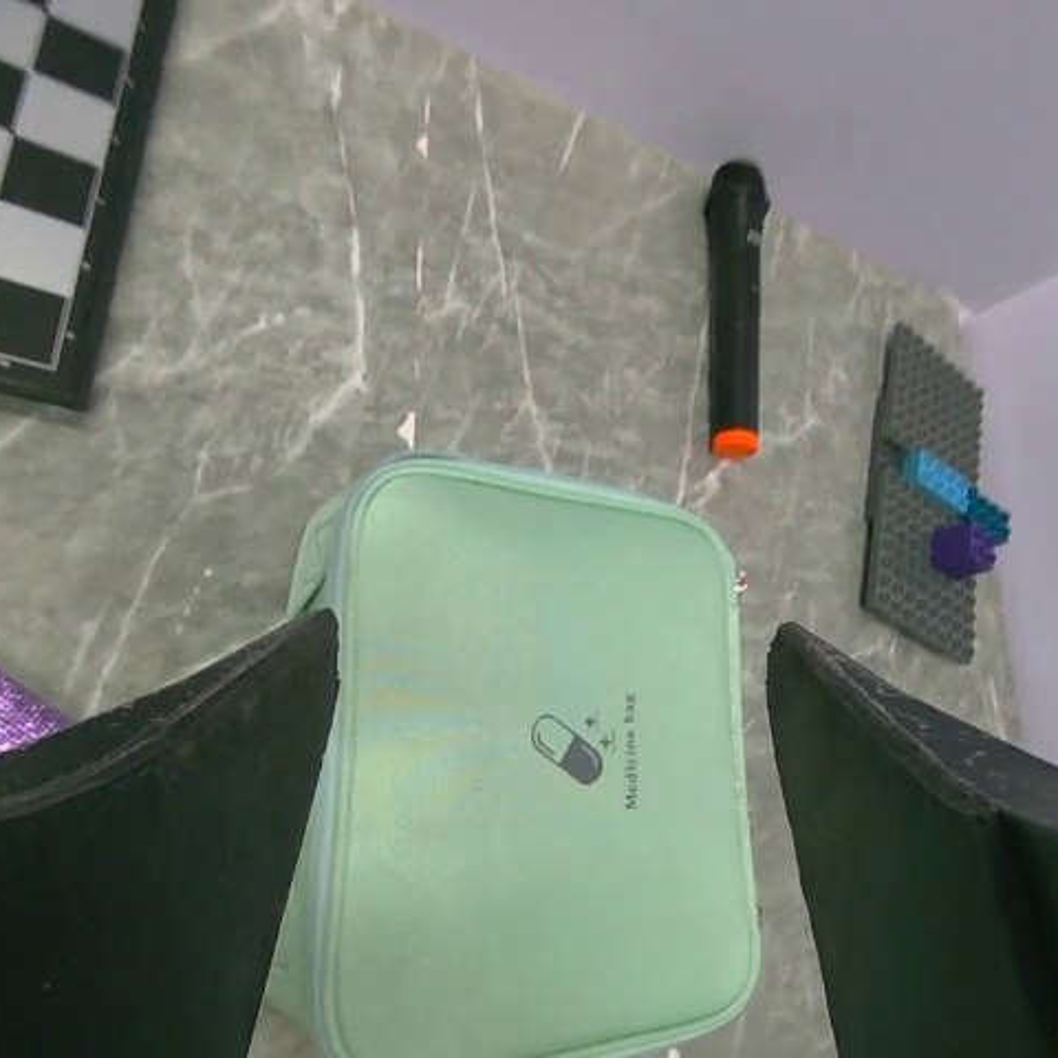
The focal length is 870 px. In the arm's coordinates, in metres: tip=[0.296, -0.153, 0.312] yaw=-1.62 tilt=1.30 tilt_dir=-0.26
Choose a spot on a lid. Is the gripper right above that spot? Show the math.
Lid: at (541, 882)
Spot straight below the gripper: (168, 757)
Gap right in the image ≈ 0.130 m
Gap up in the image ≈ -0.049 m
Image right, in the arm's axes = (cos(yaw), sin(yaw)) = (cos(-1.62), sin(-1.62)) = (-0.049, -0.999)
Image up, in the arm's axes = (-sin(yaw), cos(yaw)) = (0.999, -0.049)
Move = gap right × image right + gap up × image up = 0.130 × (-0.049, -0.999) + (-0.049) × (0.999, -0.049) = (-0.055, -0.127) m
Goal = tip + move = (0.296, -0.153) + (-0.055, -0.127) = (0.241, -0.280) m
Distance to move = √((-0.055)² + (-0.127)²) = 0.138 m
Lined up (within 0.02 m)? 0.138 ≥ 0.02, so no
